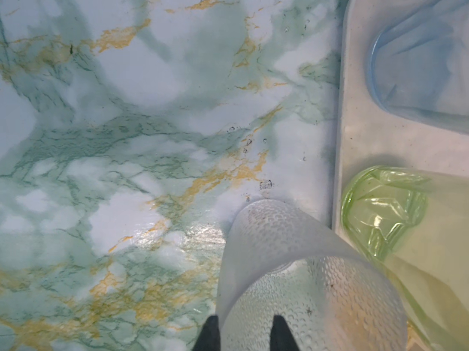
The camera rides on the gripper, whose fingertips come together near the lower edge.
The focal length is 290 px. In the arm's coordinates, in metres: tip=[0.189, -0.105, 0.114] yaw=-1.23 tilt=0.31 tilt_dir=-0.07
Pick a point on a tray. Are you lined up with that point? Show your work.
Tray: pixel (348, 140)
Spot straight below the gripper: (220, 214)
Error right in the picture ≈ 0.088 m
Error up in the picture ≈ 0.047 m
Picture right, in the arm's axes = (cos(yaw), sin(yaw)) = (cos(-1.23), sin(-1.23)) = (0.334, -0.942)
Picture up, in the arm's axes = (-sin(yaw), cos(yaw)) = (0.942, 0.334)
Move = error right × picture right + error up × picture up = 0.088 × (0.334, -0.942) + 0.047 × (0.942, 0.334) = (0.074, -0.067) m
Goal = tip + move = (0.189, -0.105) + (0.074, -0.067) = (0.263, -0.172) m
Length of the move = √(0.074² + (-0.067)²) = 0.100 m
Lined up (within 0.02 m)? 0.100 ≥ 0.02, so no
